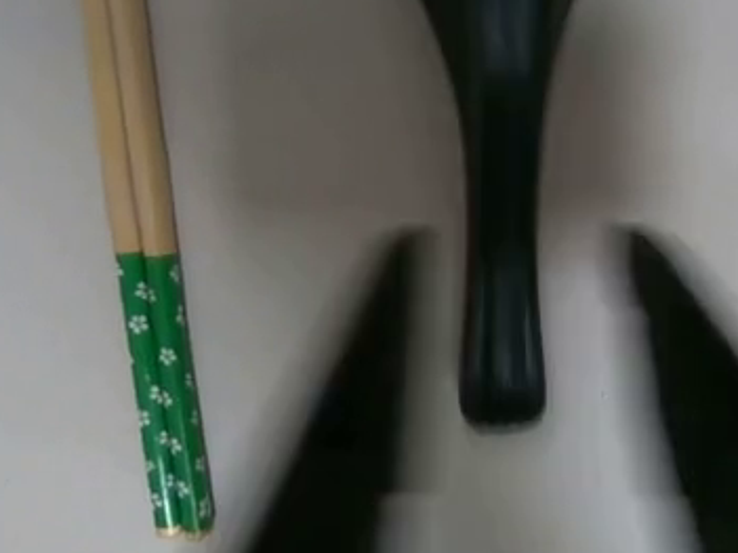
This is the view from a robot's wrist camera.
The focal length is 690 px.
Which is farther from the spot the photo was taken from, the point at <524, 354> or the black spoon at <503, 114>? The point at <524, 354>.
What's the range from the camera to the point at <469, 400>? Round it. 0.17 m.
Determine the additional camera distance of the point at <24, 421> over the point at <644, 139>. Round it. 0.03 m.
